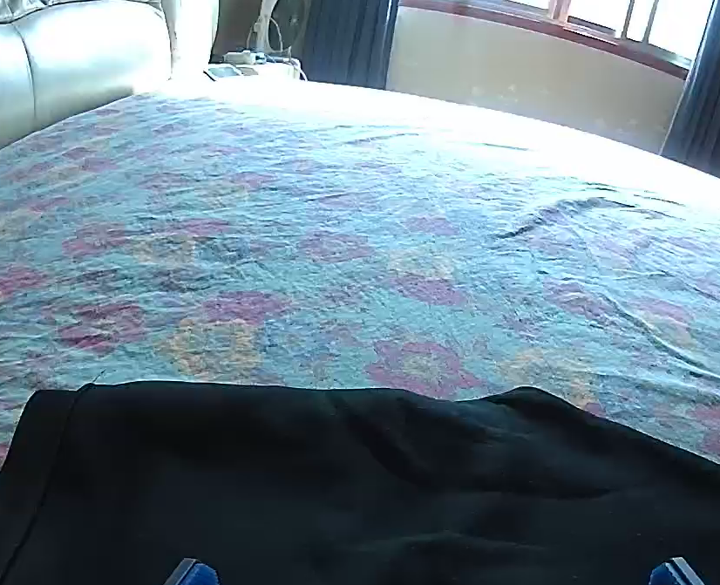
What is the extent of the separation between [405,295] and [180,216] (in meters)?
0.281

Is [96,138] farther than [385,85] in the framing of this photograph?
No

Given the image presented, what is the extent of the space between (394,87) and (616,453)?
3.124 meters

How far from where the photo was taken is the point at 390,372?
35.8cm

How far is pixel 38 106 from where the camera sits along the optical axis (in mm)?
951

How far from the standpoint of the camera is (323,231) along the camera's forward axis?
56.3 cm

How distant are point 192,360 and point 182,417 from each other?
3.15 inches

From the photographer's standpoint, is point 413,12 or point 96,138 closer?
point 96,138

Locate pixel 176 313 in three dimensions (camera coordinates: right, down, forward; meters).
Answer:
(-0.143, 0.011, 0.399)

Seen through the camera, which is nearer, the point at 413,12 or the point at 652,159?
the point at 652,159

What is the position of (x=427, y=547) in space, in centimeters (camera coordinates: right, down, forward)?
(3.1, 12.0, 23.1)

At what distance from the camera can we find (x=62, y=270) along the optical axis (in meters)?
0.449

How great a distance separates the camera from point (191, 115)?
41.42 inches

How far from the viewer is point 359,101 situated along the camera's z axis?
1.336 meters

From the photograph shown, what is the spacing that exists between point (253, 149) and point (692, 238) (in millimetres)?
743

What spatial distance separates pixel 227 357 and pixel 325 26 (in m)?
2.947

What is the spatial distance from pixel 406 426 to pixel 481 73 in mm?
3110

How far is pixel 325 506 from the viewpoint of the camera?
24.6 centimetres

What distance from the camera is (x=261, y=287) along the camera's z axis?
445 mm

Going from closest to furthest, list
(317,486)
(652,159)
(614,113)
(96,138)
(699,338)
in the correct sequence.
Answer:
(317,486)
(699,338)
(96,138)
(652,159)
(614,113)

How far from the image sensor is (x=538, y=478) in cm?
27.4

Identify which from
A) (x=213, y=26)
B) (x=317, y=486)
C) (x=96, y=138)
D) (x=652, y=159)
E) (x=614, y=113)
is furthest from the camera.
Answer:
(x=614, y=113)

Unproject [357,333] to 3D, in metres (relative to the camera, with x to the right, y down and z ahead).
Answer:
(-0.002, 0.030, 0.397)
